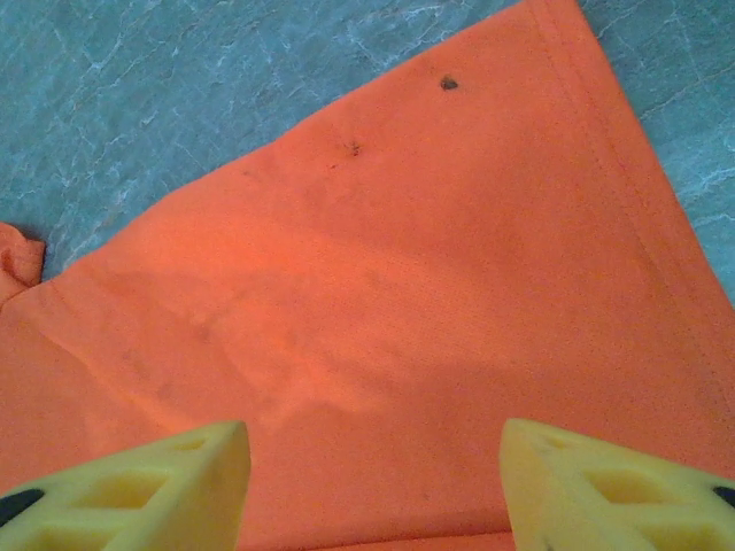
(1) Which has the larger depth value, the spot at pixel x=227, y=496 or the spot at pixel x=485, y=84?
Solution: When the spot at pixel x=227, y=496 and the spot at pixel x=485, y=84 are compared by camera distance, the farther is the spot at pixel x=485, y=84.
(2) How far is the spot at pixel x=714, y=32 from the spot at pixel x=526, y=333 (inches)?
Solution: The Euclidean distance from the spot at pixel x=714, y=32 to the spot at pixel x=526, y=333 measures 4.8 inches.
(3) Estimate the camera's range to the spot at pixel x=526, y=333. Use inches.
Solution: The scene depth at the spot at pixel x=526, y=333 is 6.8 inches.
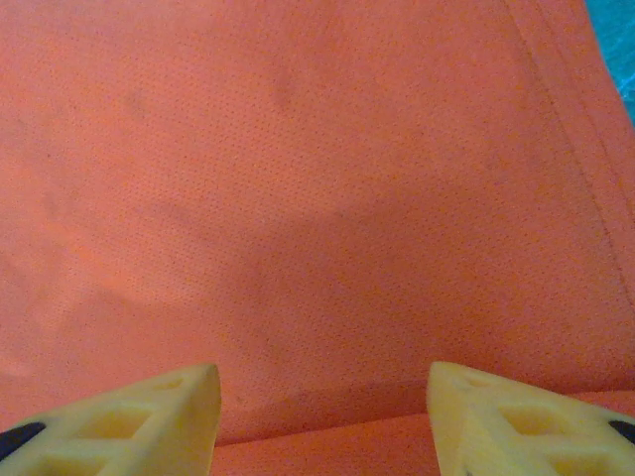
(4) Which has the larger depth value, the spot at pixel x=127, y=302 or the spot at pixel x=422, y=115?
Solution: When the spot at pixel x=127, y=302 and the spot at pixel x=422, y=115 are compared by camera distance, the farther is the spot at pixel x=127, y=302.
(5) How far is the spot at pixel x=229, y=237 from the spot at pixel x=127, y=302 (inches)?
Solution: The Euclidean distance from the spot at pixel x=229, y=237 to the spot at pixel x=127, y=302 measures 1.9 inches.
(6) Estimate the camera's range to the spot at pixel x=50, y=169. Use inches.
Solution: The scene depth at the spot at pixel x=50, y=169 is 5.6 inches.
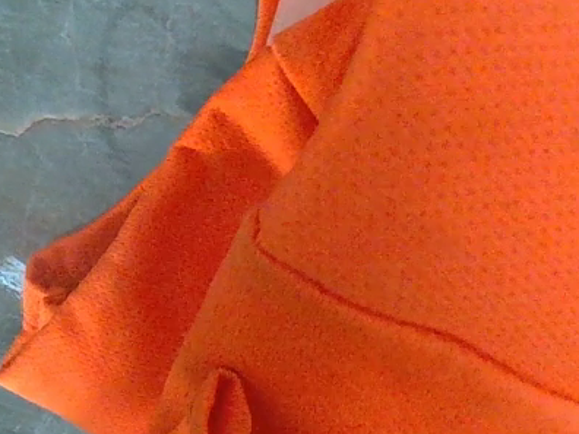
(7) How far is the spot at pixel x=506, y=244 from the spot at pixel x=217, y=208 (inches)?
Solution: The Euclidean distance from the spot at pixel x=506, y=244 to the spot at pixel x=217, y=208 measures 2.4 inches.
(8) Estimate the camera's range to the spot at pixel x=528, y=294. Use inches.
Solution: The scene depth at the spot at pixel x=528, y=294 is 4.9 inches.
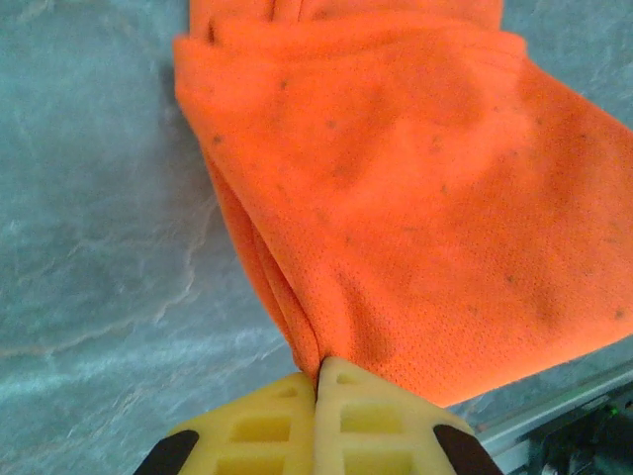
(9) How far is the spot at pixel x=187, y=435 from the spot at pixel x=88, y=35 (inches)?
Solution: The Euclidean distance from the spot at pixel x=187, y=435 to the spot at pixel x=88, y=35 measures 5.8 inches.
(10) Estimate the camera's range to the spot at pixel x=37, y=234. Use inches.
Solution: The scene depth at the spot at pixel x=37, y=234 is 5.6 inches.
